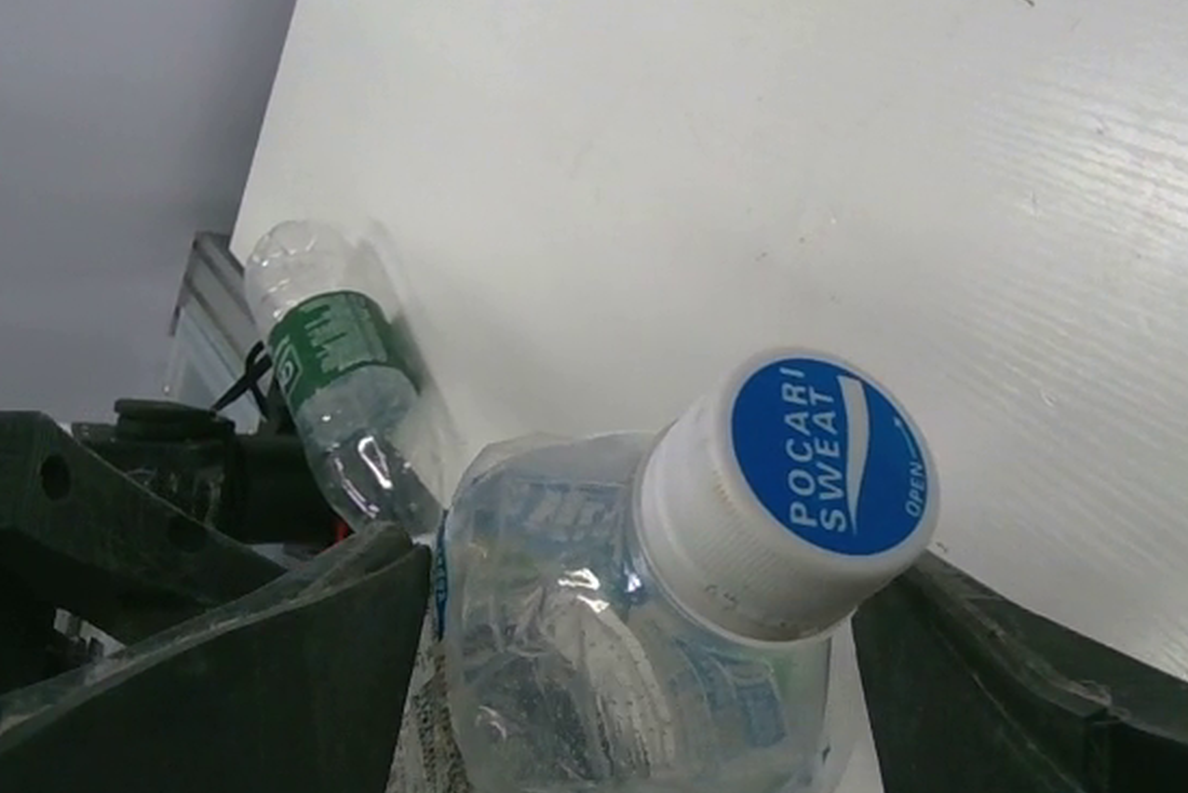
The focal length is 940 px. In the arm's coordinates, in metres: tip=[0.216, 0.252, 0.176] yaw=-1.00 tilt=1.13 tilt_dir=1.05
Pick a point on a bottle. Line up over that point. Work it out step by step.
Bottle: at (662, 562)
Spot straight below the gripper: (636, 538)
Error right in the picture: about 0.032 m
Error up in the picture: about 0.000 m
Picture right, in the arm's axes = (cos(yaw), sin(yaw)) = (cos(-1.00), sin(-1.00)) = (0.540, -0.841)
Picture up, in the arm's axes = (-sin(yaw), cos(yaw)) = (0.841, 0.540)
Move = error right * picture right + error up * picture up = 0.032 * (0.540, -0.841) + 0.000 * (0.841, 0.540) = (0.017, -0.027) m
Goal = tip + move = (0.216, 0.252) + (0.017, -0.027) = (0.233, 0.225) m
Distance to move = sqrt(0.017^2 + (-0.027)^2) = 0.032 m
Lined up before moving (within 0.02 m)? 0.032 >= 0.02, so no
